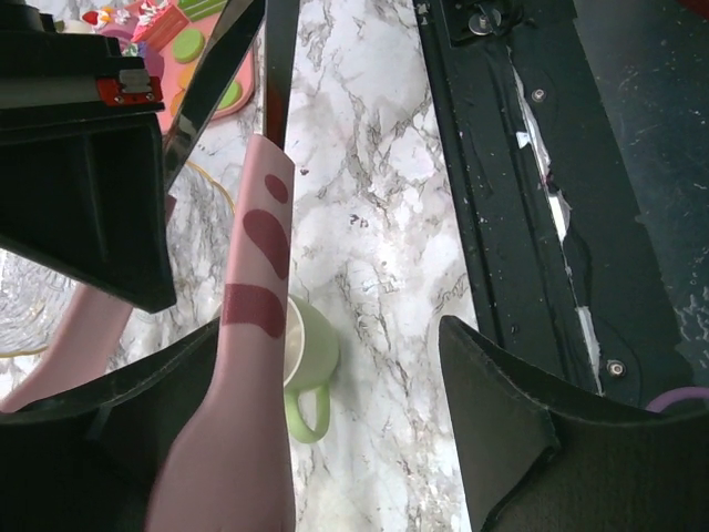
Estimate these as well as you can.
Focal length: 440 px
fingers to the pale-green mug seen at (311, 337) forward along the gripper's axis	3.1 in
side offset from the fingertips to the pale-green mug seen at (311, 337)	1.0 in to the left
